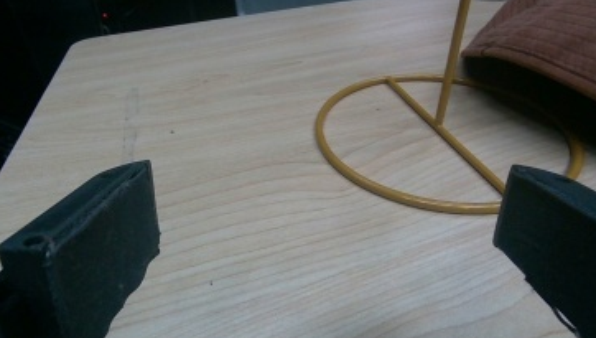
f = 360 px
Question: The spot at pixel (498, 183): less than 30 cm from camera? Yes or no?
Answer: Yes.

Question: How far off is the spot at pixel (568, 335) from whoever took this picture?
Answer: About 12.8 cm from the camera.

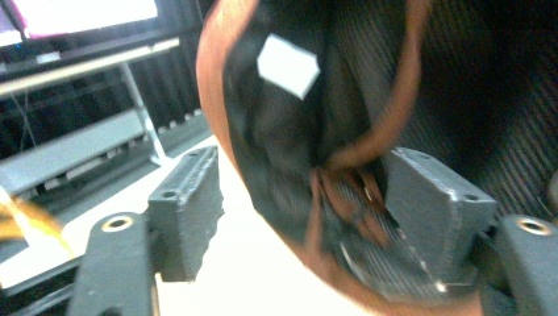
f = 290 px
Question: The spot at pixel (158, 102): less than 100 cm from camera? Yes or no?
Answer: No.

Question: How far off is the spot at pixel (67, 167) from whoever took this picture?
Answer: About 155.4 cm from the camera.

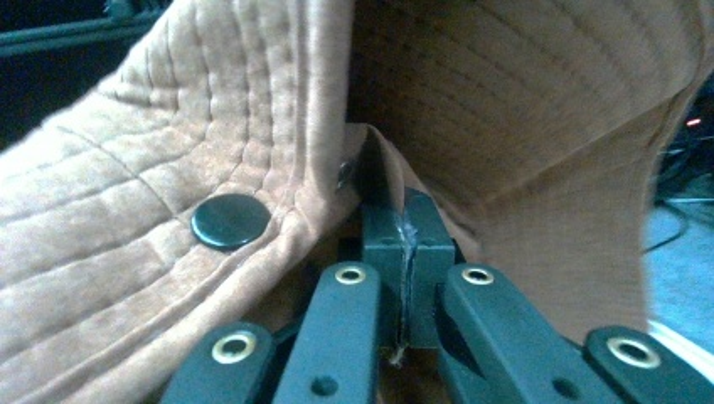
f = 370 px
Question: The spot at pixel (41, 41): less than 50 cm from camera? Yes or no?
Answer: No.

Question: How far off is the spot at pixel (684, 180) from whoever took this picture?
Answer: About 157.3 cm from the camera.

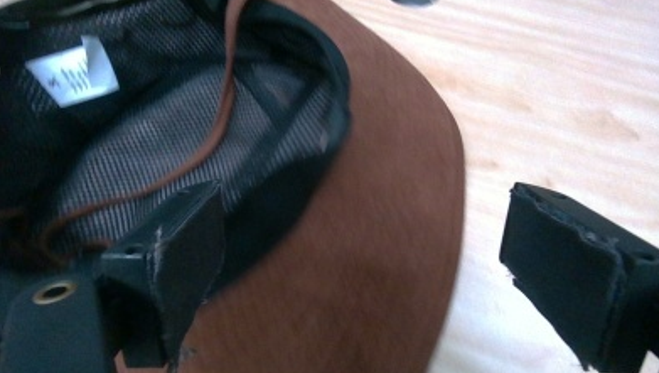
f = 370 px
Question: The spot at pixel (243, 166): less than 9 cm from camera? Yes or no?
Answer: No.

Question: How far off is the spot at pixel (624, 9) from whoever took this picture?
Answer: About 32.3 cm from the camera.

